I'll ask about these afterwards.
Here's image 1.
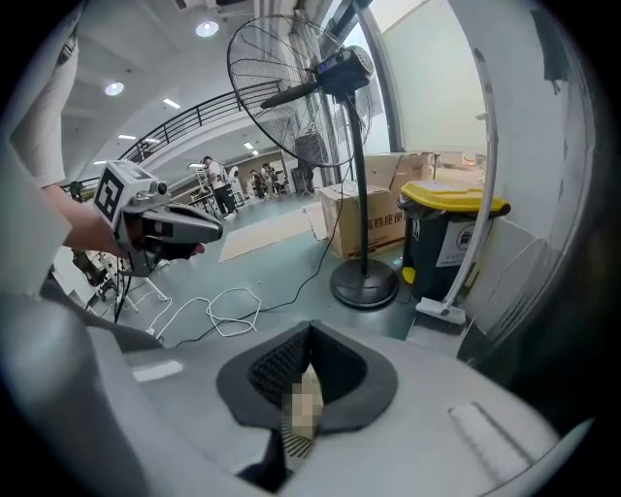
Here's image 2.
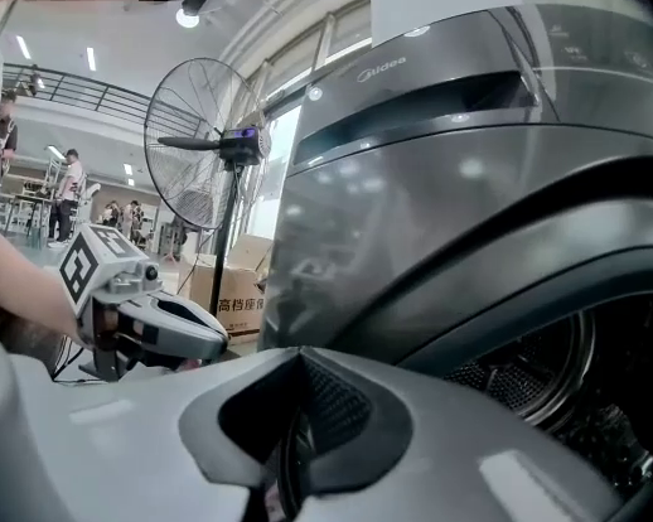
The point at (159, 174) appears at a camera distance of 17.7in.
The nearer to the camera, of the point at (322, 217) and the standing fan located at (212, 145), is the point at (322, 217).
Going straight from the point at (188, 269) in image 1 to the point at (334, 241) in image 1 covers 66.3in.
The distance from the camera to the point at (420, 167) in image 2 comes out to 3.6in.
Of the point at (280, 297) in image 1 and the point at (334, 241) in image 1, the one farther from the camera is the point at (334, 241) in image 1.
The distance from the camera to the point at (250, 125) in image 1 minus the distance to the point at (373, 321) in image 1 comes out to 108.8in.
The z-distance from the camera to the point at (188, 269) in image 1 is 56.5in.
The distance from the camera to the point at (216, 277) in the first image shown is 47.3in.
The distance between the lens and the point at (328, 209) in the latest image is 5.3in.
